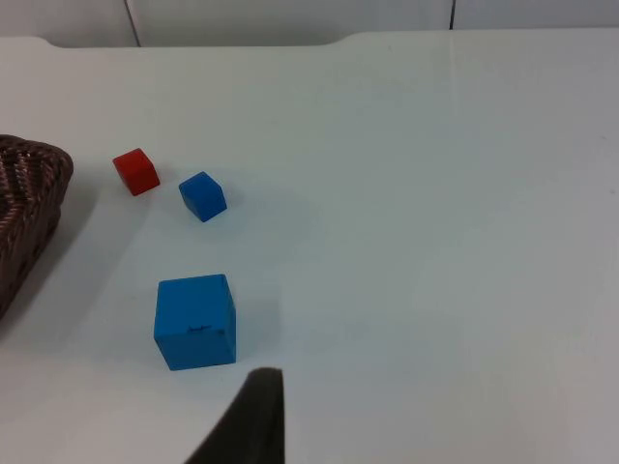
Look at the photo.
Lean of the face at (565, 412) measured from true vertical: 90°
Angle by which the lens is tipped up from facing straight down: 42°
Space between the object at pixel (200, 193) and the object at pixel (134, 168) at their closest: 0.045 metres
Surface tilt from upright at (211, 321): 88°
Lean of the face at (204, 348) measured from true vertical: 0°
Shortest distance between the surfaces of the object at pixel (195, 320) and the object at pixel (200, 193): 0.103 metres
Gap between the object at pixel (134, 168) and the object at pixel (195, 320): 0.158 metres
